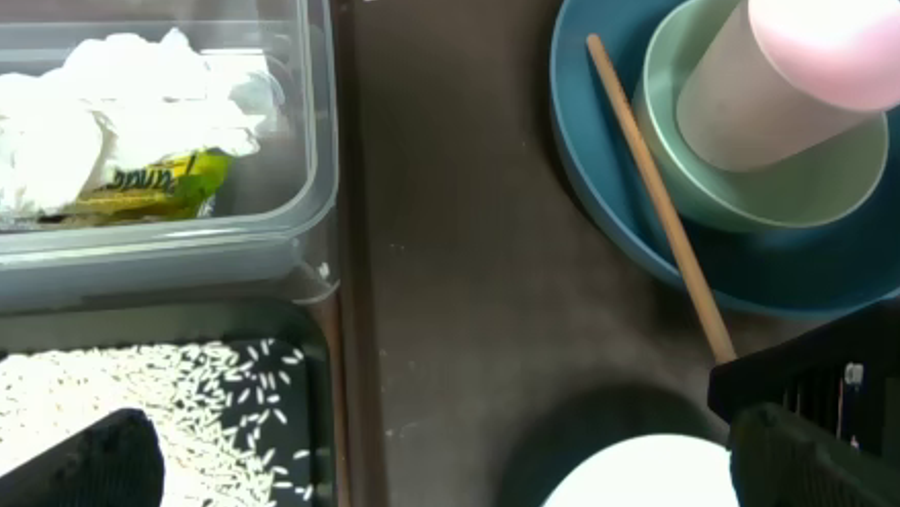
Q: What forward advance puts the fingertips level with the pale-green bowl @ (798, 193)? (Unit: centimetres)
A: Approximately 20.1cm.
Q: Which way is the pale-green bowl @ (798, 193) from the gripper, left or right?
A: The answer is right.
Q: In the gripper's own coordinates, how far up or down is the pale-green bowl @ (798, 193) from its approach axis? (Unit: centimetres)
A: You'd move 5.4cm down.
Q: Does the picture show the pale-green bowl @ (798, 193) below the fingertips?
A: No.
